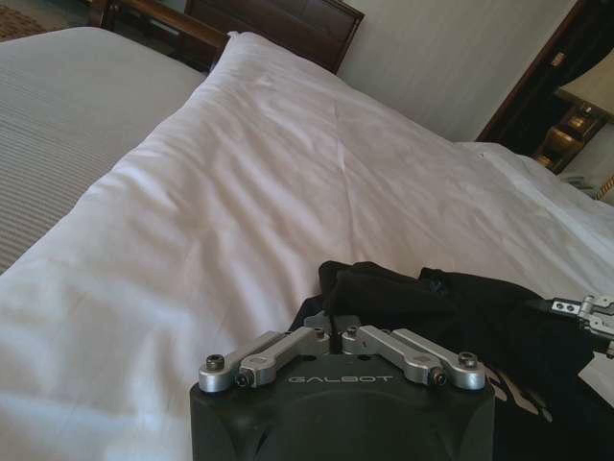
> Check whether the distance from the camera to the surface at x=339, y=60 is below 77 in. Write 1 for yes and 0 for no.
0
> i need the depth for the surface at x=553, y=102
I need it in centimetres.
Approximately 314.2 cm.
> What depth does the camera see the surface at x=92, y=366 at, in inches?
Approximately 8.7 in.
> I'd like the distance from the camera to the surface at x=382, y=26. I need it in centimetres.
Estimated at 307.8 cm.
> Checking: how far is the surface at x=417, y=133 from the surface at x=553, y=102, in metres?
Around 2.575 m, point to point.
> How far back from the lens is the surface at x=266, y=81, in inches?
38.2 in or so.
